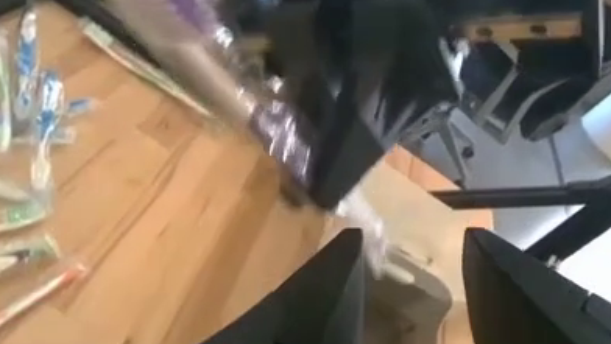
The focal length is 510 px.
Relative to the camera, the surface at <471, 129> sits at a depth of 286 cm.
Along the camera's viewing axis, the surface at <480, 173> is 268 cm out.
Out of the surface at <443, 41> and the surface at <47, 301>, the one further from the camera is the surface at <47, 301>.
